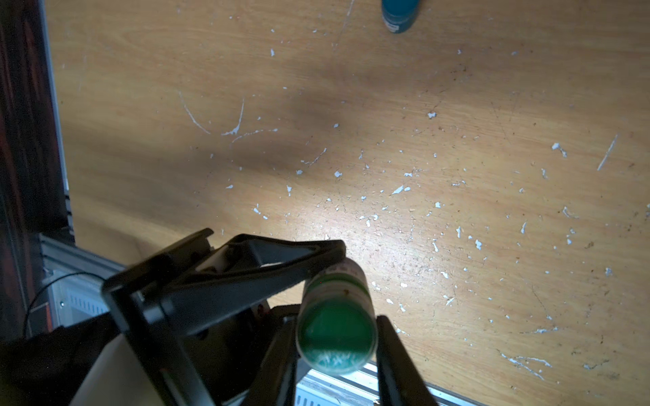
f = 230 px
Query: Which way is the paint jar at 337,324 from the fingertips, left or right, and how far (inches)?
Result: right 0.1
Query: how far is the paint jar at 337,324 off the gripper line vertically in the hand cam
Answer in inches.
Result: up 0.5
